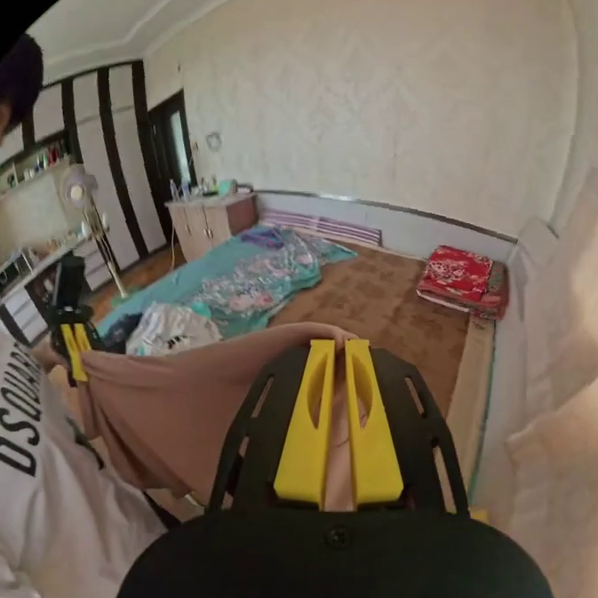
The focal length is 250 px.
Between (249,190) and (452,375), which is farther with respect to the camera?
(249,190)

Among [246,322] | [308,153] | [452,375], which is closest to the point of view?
[452,375]

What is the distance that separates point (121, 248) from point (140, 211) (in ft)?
2.258

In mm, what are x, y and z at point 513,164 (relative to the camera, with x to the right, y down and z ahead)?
(1380, -998, 1191)

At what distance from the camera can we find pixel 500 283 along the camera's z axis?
1291mm

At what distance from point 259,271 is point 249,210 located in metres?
1.206

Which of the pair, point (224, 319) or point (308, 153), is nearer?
point (224, 319)

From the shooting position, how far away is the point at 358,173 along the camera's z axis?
6.566 ft

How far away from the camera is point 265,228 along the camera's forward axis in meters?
2.738

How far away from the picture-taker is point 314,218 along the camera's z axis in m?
2.496

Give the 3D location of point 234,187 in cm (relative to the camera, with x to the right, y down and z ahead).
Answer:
(-80.3, -135.6, 292.1)

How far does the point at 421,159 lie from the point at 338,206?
0.877m

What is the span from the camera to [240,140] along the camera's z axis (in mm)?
2585

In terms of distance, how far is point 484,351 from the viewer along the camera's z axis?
1.108 m

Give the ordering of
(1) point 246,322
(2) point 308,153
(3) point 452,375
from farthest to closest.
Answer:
1. (2) point 308,153
2. (1) point 246,322
3. (3) point 452,375

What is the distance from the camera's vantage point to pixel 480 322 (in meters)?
1.295

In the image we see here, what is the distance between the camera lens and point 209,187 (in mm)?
3180

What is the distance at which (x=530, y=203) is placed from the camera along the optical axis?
4.008 feet

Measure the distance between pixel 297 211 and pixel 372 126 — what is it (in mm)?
1160

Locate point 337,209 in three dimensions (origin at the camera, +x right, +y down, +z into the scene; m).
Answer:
(0.341, -0.856, 2.312)

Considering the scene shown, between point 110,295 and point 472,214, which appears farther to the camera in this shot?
point 110,295

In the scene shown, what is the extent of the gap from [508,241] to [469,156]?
676 mm

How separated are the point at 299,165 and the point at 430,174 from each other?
1.225 metres
